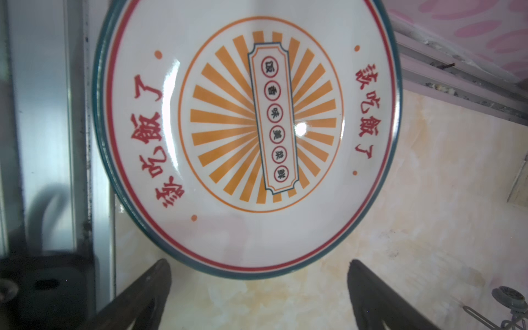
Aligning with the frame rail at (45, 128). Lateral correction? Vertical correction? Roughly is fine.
0.11 meters to the left and 0.06 meters up, roughly.
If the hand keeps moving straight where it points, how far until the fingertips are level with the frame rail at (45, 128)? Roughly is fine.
0.03 meters from the fingertips.
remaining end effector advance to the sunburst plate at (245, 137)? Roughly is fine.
About 0.06 meters, forward only.
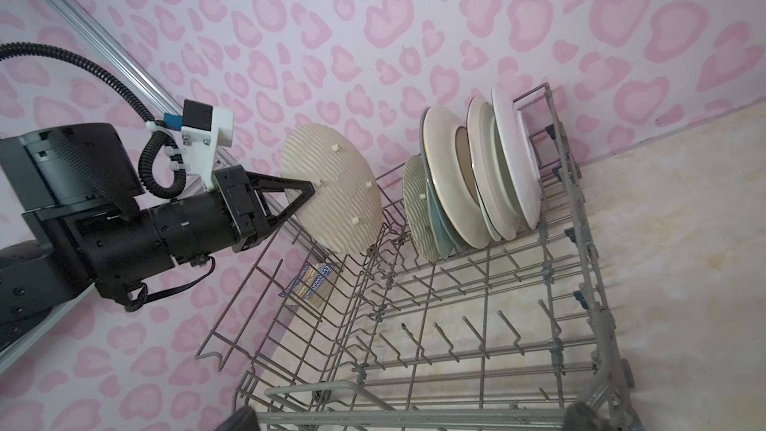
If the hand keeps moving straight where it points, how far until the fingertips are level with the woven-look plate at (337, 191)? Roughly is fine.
0.33 meters from the fingertips.
